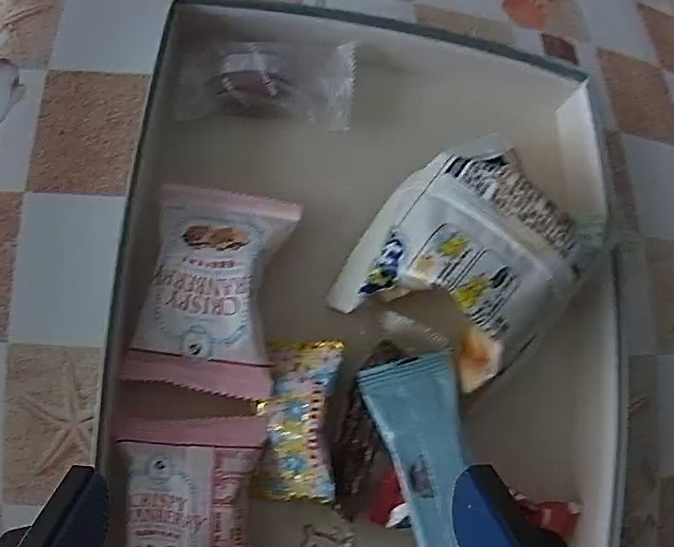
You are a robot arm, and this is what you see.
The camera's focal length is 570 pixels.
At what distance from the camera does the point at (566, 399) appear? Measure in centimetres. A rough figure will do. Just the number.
24

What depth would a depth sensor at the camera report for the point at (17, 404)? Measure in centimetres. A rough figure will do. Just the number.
19

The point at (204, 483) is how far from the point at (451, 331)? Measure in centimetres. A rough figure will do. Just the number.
12

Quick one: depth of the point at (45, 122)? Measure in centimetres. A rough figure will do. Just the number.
23

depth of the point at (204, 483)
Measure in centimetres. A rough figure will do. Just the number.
19

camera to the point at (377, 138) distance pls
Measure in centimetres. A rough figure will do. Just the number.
26

